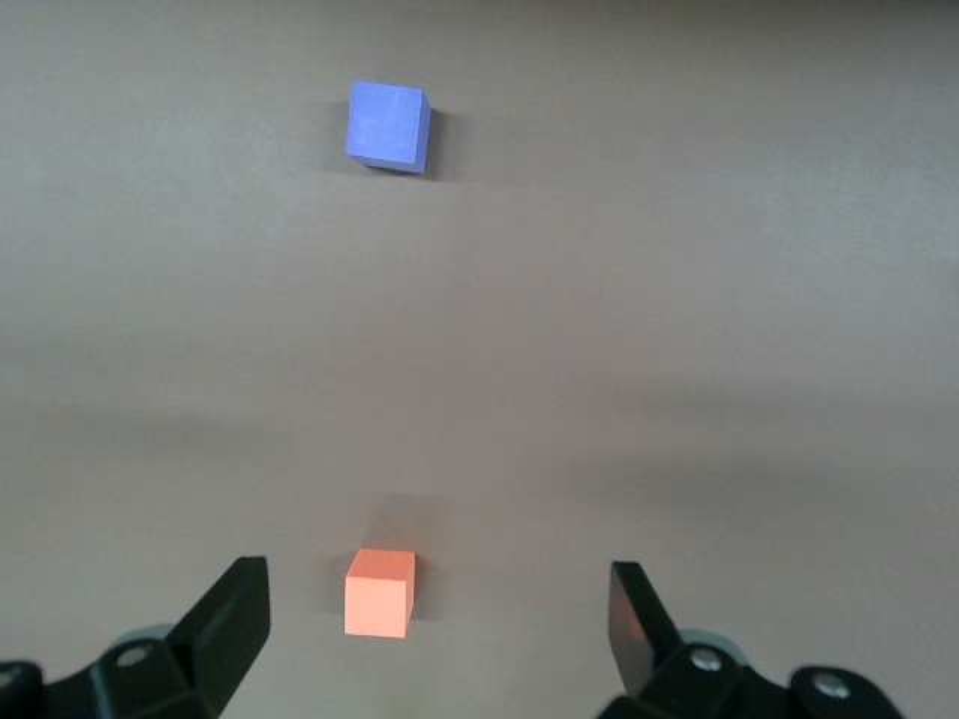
Should someone who says the blue block located at (387,134) appears right of the gripper in the wrist camera view be corrected? Format: JSON
Answer: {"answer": "yes"}
Measuring the orange block located at (381,577)'s sideways offset from the gripper along the camera's left-to-right axis, is it positive or negative? Format: JSON
Answer: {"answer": "negative"}
